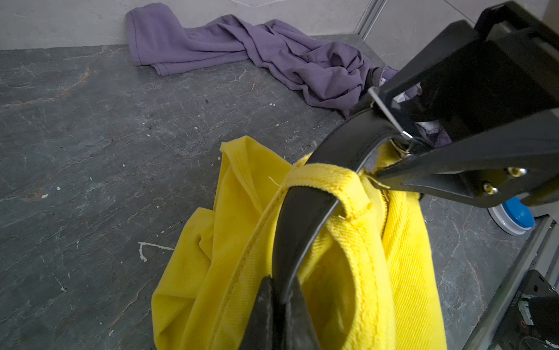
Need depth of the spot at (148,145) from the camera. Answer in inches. Roughly 13.0 in
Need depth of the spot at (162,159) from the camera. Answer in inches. Roughly 12.8 in
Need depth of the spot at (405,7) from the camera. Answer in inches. Roughly 25.0 in
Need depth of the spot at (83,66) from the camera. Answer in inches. Roughly 14.3 in
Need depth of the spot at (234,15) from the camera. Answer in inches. Roughly 19.4 in
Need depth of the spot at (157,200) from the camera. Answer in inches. Roughly 11.6 in
